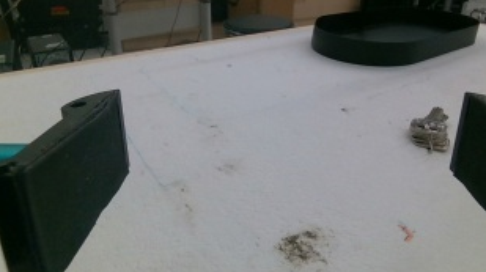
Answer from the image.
To grasp the keys at x=427, y=131, what opening width is needed? Use centimetres.
Answer: 2.9 cm
